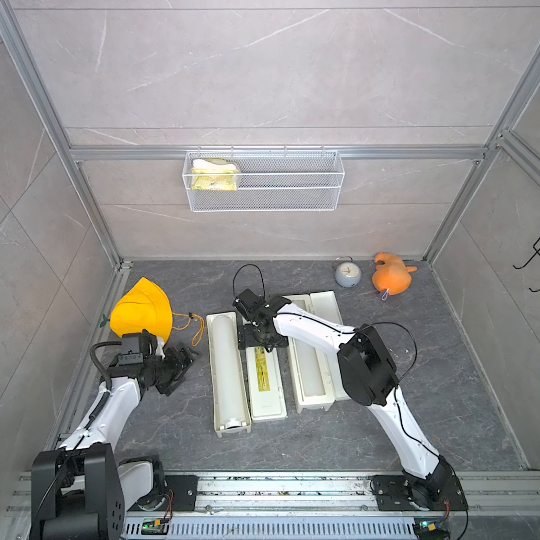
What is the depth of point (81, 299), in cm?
98.6
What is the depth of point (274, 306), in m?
0.74
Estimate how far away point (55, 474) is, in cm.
41.2
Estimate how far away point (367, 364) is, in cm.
61.8
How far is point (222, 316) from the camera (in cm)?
100.1
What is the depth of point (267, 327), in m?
0.76
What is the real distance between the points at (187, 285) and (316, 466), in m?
0.69
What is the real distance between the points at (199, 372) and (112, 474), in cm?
51.6
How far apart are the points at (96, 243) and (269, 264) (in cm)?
61.7
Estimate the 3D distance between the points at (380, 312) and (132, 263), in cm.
91.2
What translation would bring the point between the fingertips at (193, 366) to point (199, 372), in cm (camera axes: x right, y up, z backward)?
0.4, -3.5, -7.1
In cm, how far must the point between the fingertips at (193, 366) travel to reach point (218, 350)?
8.7
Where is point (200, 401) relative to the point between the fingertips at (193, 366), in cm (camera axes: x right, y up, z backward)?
1.5, -10.1, -2.0
